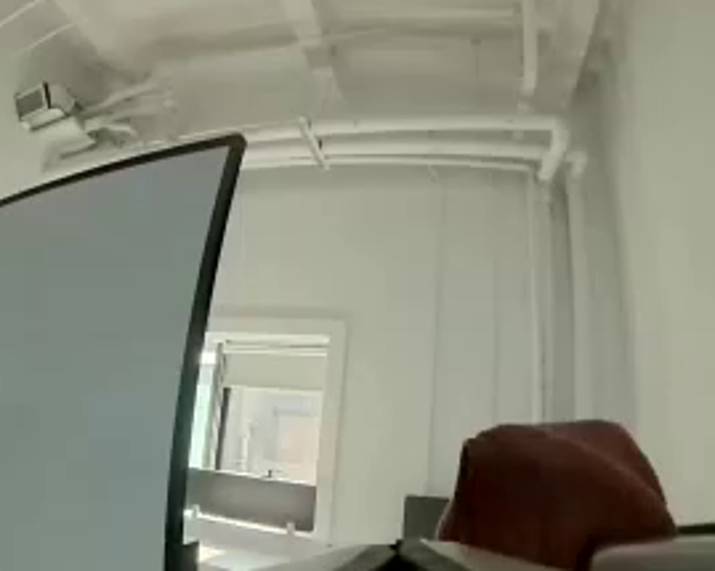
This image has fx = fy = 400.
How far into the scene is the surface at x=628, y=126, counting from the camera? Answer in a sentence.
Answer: It's 6.1 ft away.
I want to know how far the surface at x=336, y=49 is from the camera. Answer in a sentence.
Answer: The depth is 8.5 ft.
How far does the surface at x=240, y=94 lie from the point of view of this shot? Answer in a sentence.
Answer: It's about 9.3 ft away.
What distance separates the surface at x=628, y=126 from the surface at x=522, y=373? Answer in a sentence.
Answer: I'd say 4.8 ft.
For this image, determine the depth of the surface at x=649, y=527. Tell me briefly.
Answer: Maybe 0.3 ft.
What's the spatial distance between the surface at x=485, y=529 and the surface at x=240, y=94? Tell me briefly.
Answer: About 10.6 ft apart.
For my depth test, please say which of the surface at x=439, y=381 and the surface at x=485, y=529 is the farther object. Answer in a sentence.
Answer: That's the surface at x=439, y=381.
